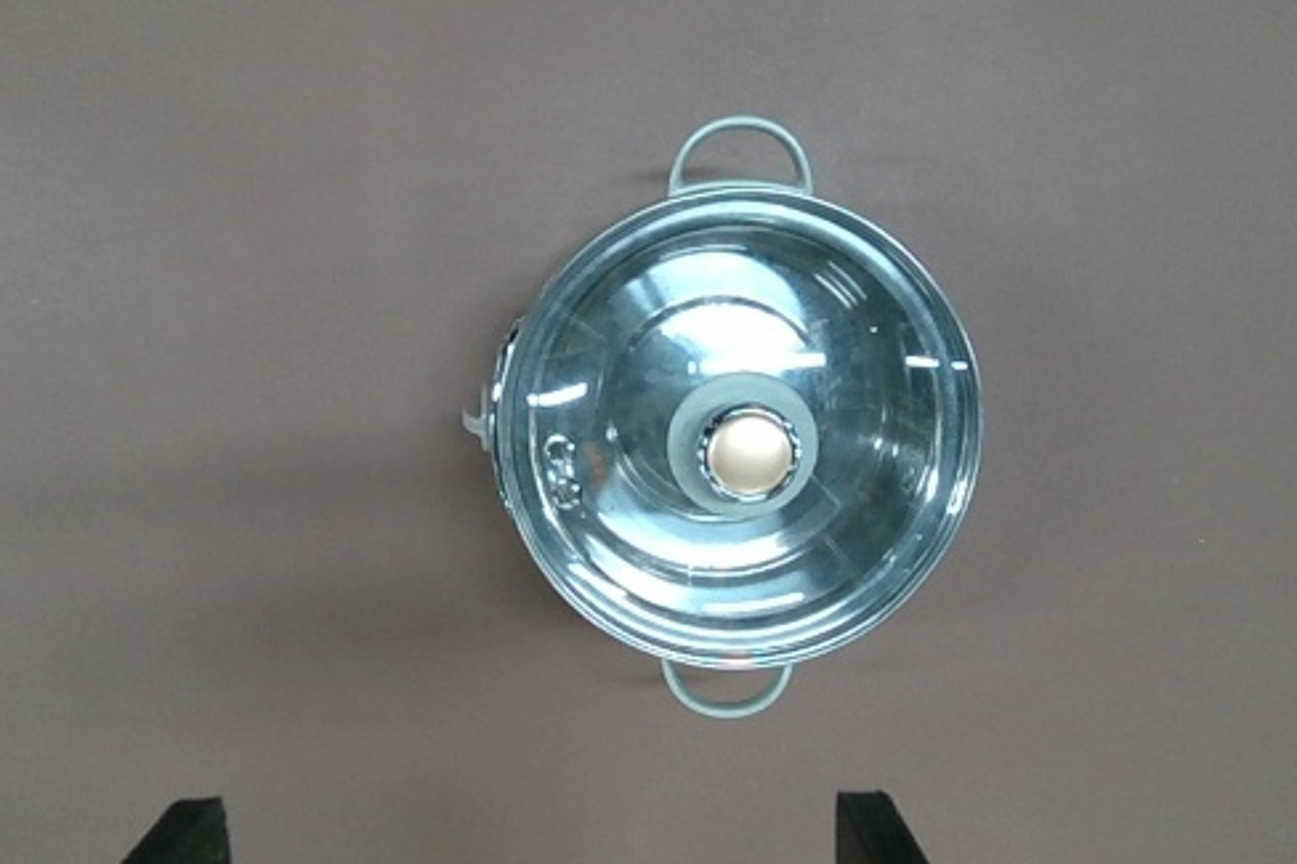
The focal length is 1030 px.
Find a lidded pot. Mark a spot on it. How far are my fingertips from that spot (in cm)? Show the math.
Where the fingertips would meet: at (534, 812), depth ≈ 16.4 cm
Lidded pot: at (734, 450), depth ≈ 45.9 cm
Forward = object depth − fingertip depth = 45.9 − 16.4 = 29.5 cm
Right of the fingertips ≈ 7.0 cm
Down from the fingertips ≈ -5.4 cm
Distance = √(forward² + right² + down²) = √(29.5² + 7.0² + (-5.4)²) = 30.8 cm
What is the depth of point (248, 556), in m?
0.661
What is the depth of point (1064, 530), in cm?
64.9
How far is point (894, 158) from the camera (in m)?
0.620
